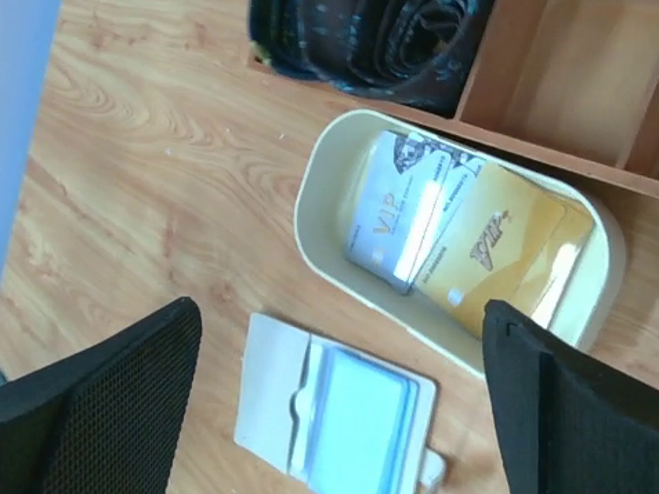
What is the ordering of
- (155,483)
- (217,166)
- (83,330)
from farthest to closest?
(83,330) → (217,166) → (155,483)

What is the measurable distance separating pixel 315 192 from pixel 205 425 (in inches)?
9.27

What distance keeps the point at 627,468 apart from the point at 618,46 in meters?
0.275

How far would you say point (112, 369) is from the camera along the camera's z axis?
9.9 centimetres

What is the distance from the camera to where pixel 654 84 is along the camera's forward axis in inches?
9.25

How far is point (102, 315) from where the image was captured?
2.004 feet

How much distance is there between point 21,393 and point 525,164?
0.284 metres

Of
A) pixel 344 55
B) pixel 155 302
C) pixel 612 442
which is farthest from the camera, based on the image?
pixel 155 302

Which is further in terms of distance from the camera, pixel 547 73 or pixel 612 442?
pixel 547 73

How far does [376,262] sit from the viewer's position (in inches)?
14.66

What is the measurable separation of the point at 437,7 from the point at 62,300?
530mm

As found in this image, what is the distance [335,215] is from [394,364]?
0.103m

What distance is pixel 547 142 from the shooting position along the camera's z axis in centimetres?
30.7

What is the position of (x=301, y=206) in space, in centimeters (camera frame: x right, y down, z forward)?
(-1.6, -2.6, 37.2)

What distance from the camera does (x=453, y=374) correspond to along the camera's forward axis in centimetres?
34.6

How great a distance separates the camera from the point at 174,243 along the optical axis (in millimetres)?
534

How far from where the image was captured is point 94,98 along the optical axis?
0.638 m

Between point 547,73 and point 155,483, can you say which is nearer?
point 155,483

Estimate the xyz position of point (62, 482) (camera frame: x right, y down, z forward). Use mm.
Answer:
(-36, 32, 84)

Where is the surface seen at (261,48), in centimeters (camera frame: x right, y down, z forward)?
(-4.0, -12.0, 35.8)

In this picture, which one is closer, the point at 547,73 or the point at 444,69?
the point at 444,69

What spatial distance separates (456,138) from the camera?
13.09 inches

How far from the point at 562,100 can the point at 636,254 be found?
0.289 feet
